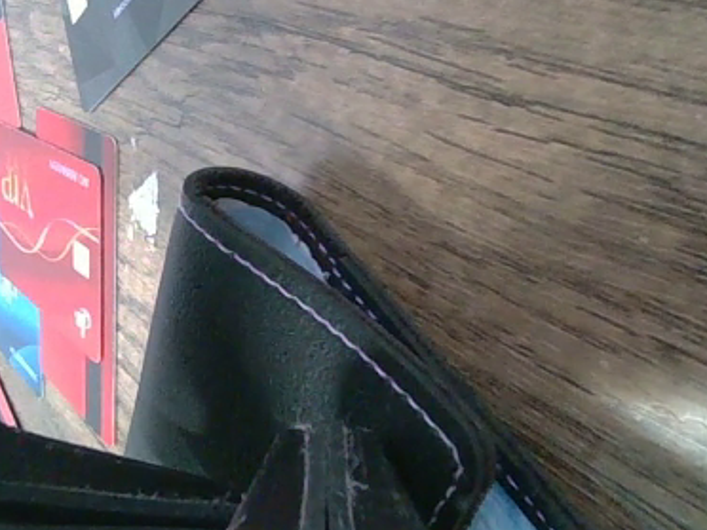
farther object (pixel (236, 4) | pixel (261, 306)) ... pixel (236, 4)
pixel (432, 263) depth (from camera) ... 0.105 metres
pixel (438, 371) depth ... 0.103 metres
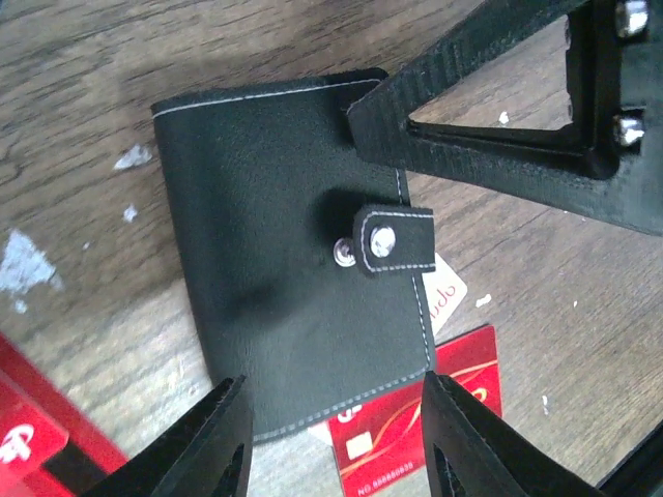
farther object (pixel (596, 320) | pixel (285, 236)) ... pixel (596, 320)
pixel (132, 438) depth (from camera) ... 0.130 metres
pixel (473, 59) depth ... 0.089 metres
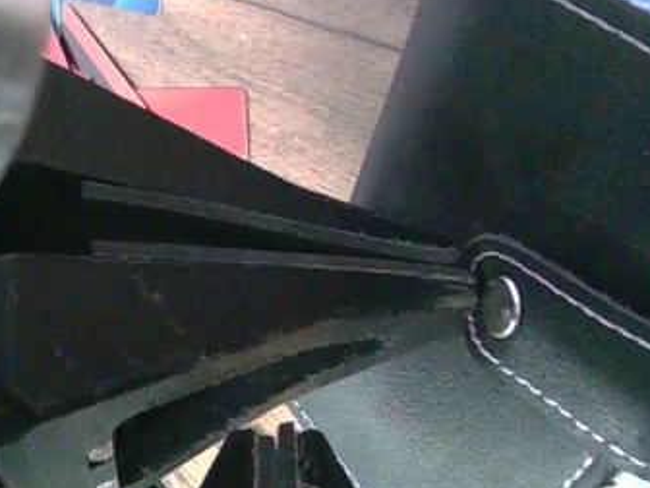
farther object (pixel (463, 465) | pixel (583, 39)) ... pixel (463, 465)
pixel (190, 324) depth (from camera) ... 0.090 metres
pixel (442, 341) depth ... 0.133 metres
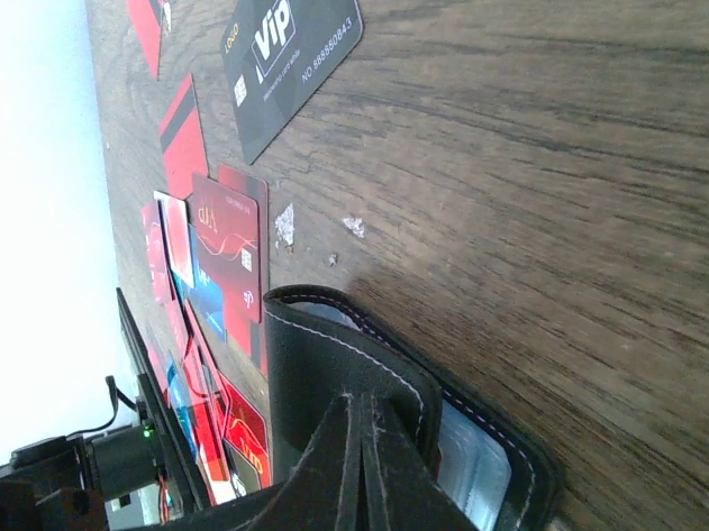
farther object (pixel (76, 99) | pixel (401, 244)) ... pixel (76, 99)
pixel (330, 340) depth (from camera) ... 0.103 metres
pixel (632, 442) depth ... 0.068 metres
